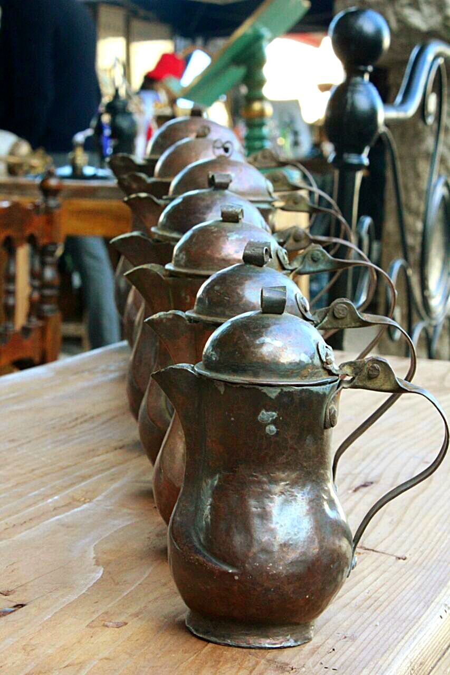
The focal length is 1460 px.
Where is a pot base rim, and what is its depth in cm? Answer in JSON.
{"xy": [249, 633], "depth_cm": 77.4}
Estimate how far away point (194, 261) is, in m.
0.922
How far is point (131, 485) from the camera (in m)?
1.066
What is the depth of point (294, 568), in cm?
75.5
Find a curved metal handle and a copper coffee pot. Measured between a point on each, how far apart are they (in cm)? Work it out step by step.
Curved metal handle: at (391, 383), depth ≈ 76.2 cm
Copper coffee pot: at (266, 476), depth ≈ 76.0 cm
Difference in the image plane ≈ 8.1 cm
Depth difference = 76.2 - 76.0 = 0.2 cm
Distance = sqrt(difference in the image plane^2 + depth difference^2) = sqrt(8.1^2 + 0.2^2) = 8.1 cm
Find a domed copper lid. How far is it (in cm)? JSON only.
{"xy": [269, 348], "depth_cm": 74.3}
